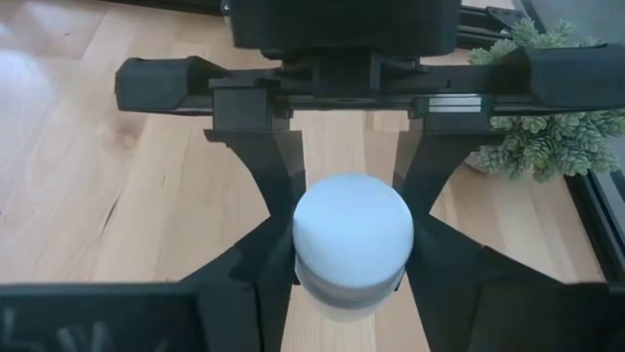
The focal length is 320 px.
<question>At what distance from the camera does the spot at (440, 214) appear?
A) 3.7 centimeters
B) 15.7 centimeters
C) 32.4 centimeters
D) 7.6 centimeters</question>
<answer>C</answer>
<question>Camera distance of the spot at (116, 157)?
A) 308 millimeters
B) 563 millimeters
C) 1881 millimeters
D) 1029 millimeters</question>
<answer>A</answer>
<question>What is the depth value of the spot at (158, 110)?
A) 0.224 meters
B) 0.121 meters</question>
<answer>B</answer>
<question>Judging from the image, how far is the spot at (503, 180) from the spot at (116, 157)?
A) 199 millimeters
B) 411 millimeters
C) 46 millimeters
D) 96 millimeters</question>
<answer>B</answer>
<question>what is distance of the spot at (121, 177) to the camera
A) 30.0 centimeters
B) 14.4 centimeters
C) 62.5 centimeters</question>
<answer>A</answer>
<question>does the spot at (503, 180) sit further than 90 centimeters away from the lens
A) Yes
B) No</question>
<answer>B</answer>
